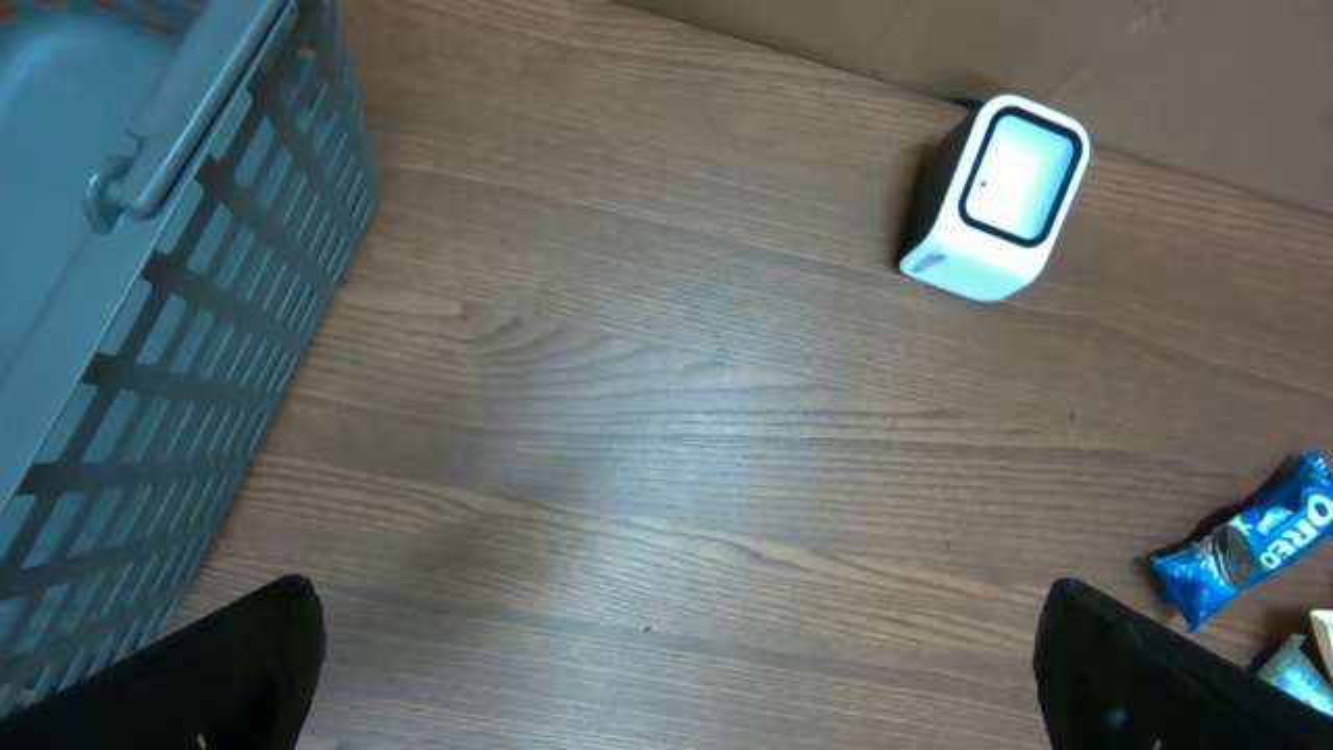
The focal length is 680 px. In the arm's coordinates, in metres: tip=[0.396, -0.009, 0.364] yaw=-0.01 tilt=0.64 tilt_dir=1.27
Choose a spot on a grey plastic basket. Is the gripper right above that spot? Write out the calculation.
Grey plastic basket: at (188, 165)
Where the gripper would land: (550, 509)
Error right in the picture ≈ -0.117 m
Error up in the picture ≈ 0.107 m
Picture right, in the arm's axes = (cos(yaw), sin(yaw)) = (cos(-0.01), sin(-0.01)) = (1.000, -0.010)
Picture up, in the arm's axes = (-sin(yaw), cos(yaw)) = (0.010, 1.000)
Move = error right × picture right + error up × picture up = -0.117 × (1.000, -0.010) + 0.107 × (0.010, 1.000) = (-0.116, 0.108) m
Goal = tip + move = (0.396, -0.009) + (-0.116, 0.108) = (0.280, 0.099) m
Distance to move = √((-0.116)² + 0.108²) = 0.158 m
Lined up (within 0.02 m)? 0.158 ≥ 0.02, so no
